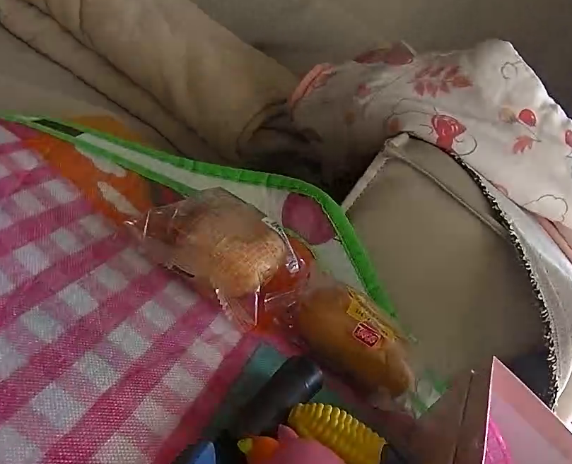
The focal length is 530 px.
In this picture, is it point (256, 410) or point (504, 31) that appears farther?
point (504, 31)

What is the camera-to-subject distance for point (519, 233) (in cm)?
37.5

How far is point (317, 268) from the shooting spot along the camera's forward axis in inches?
13.06

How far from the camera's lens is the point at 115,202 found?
0.311 metres

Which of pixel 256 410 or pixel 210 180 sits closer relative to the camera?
pixel 256 410

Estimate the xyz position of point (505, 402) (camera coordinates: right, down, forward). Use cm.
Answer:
(13.1, 9.8, 28.2)

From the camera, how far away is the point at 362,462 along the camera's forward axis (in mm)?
207

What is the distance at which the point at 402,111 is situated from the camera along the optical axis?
0.452 m

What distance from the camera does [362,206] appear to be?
397 mm

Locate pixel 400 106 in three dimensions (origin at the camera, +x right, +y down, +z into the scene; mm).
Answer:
(101, -115, 457)

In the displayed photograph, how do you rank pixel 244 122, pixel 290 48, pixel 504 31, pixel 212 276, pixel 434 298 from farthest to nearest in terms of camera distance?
pixel 504 31 > pixel 290 48 > pixel 244 122 > pixel 434 298 > pixel 212 276

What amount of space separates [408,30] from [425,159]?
2.861 ft

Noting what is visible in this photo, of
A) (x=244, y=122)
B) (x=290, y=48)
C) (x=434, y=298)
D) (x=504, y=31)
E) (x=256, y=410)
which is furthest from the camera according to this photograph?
(x=504, y=31)

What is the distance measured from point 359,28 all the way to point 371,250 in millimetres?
711

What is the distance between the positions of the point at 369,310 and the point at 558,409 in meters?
0.202

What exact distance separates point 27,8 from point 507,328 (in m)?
0.694

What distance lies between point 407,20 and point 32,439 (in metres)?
1.186

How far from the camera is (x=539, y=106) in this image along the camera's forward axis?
1.527 feet

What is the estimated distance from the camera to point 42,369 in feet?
0.600

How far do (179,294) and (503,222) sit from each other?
245 millimetres

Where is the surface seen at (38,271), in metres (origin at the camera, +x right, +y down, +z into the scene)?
(-0.114, 0.015, 0.225)

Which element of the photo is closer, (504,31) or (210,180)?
(210,180)

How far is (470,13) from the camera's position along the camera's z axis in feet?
3.584
